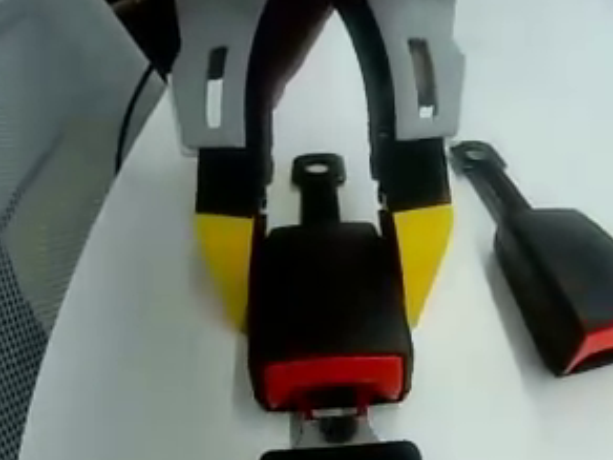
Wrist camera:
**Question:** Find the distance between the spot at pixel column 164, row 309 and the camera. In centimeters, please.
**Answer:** 18.7 cm, roughly.

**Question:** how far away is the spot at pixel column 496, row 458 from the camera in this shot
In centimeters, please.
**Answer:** That's 12.7 cm.

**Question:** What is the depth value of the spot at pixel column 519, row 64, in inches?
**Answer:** 15.1 in or so.

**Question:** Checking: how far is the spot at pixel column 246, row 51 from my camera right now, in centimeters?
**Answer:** It's 13.5 cm away.

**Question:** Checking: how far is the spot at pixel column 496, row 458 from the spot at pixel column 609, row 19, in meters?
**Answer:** Roughly 0.779 m.

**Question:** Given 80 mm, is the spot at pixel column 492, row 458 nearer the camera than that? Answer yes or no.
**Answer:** No.

